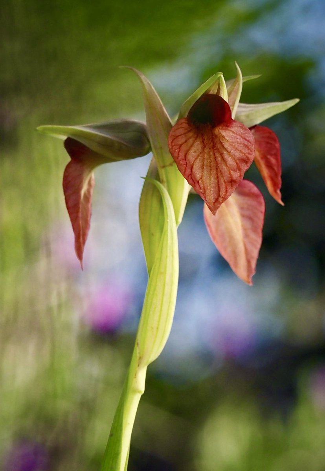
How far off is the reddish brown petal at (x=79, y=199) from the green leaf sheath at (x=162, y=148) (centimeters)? 2.7 cm
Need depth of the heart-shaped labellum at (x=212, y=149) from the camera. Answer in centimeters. 16.6 cm
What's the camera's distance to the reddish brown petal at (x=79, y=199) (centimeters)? 19.0 cm
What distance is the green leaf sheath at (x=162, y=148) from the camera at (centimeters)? 18.2 cm
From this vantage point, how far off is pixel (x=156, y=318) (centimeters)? 17.6 cm
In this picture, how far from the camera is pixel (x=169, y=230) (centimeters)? 17.5 cm
